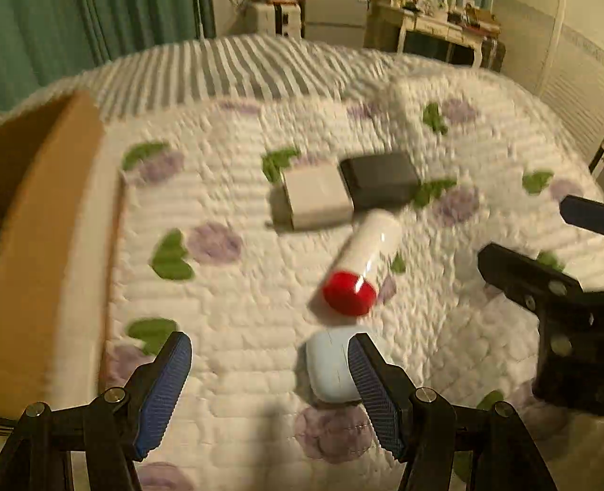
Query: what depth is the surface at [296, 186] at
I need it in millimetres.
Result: ~238 millimetres.
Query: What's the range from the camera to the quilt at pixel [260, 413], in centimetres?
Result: ~14.8 centimetres.
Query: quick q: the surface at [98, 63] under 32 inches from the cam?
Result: Nope.
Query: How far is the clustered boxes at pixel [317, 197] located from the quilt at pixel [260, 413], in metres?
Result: ~0.164 metres.
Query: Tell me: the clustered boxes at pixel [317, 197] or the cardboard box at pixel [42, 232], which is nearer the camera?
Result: The cardboard box.
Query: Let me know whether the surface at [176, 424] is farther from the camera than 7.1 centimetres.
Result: Yep.
